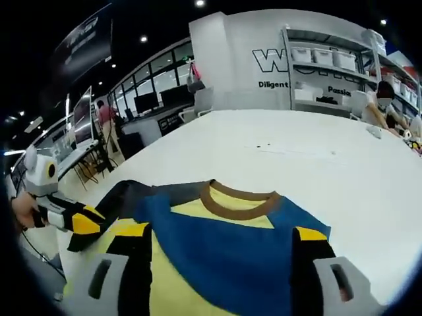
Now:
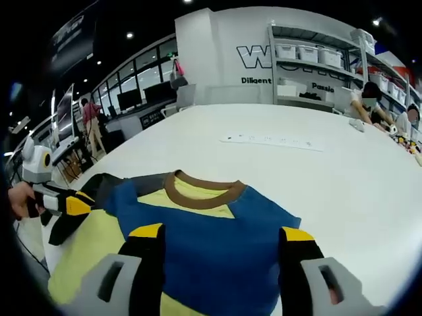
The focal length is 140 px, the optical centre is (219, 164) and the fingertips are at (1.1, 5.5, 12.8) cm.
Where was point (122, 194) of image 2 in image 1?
[153, 203]
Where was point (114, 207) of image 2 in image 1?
[144, 216]
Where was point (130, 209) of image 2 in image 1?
[162, 218]
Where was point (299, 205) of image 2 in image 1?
[329, 215]
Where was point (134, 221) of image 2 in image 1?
[167, 230]
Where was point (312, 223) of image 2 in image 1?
[339, 231]
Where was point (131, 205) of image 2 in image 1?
[164, 215]
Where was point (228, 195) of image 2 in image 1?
[266, 206]
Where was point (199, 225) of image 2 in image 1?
[236, 234]
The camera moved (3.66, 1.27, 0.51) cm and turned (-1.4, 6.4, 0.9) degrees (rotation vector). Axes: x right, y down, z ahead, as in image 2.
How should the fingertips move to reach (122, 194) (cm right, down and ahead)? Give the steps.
Same point in image 1: (153, 203)
Lens distortion: too large to triangulate
Depth ≈ 18.6 cm
Right of the camera ≈ -16.1 cm
Down from the camera ≈ 4.9 cm
Offset = (right, down, depth) - fingertips = (-16.1, 4.9, 18.6) - (1.1, 5.5, 12.8) = (-17.2, -0.6, 5.8) cm
Between the fingers? no
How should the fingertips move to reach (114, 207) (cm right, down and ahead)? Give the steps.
Same point in image 1: (144, 216)
Lens distortion: too large to triangulate
Depth ≈ 18.6 cm
Right of the camera ≈ -18.6 cm
Down from the camera ≈ 7.5 cm
Offset = (right, down, depth) - fingertips = (-18.6, 7.5, 18.6) - (1.1, 5.5, 12.8) = (-19.7, 2.0, 5.8) cm
Between the fingers? no
